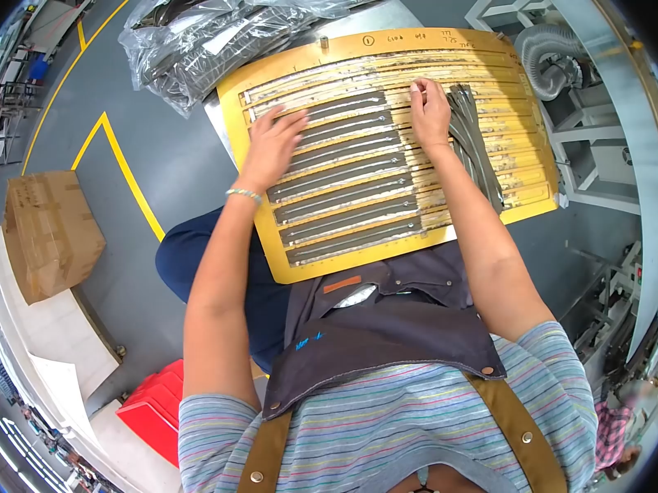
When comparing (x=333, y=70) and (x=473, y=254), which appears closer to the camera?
(x=473, y=254)

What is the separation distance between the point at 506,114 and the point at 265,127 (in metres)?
0.51

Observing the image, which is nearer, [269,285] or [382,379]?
[382,379]

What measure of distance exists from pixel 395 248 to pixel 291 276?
0.20 metres

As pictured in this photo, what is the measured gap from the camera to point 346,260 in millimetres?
466

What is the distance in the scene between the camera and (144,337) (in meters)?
1.21

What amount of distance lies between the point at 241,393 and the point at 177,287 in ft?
0.87

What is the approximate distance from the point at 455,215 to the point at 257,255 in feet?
1.17

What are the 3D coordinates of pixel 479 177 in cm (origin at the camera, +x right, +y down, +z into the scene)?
(29.9, -13.7, 42.4)

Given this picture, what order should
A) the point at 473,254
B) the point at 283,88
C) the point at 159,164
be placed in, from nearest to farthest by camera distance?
the point at 473,254 < the point at 283,88 < the point at 159,164

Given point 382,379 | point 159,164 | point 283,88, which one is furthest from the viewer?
point 159,164

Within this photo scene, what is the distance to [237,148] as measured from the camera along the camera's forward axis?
0.43 m

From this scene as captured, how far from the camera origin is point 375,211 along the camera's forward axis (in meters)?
0.46

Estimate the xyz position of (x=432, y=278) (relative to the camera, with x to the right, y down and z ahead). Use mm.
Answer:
(192, 59, 439)

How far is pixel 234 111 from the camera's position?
41.0 cm

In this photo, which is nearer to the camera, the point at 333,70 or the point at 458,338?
the point at 458,338

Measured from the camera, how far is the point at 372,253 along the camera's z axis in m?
0.47

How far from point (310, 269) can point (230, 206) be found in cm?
19.1

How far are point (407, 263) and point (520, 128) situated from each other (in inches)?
16.59

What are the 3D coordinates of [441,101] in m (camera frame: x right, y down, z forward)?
(0.190, -0.242, 0.342)

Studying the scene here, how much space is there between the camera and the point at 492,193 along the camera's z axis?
1.384ft

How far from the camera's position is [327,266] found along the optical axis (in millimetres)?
470

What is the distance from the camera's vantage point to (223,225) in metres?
0.35
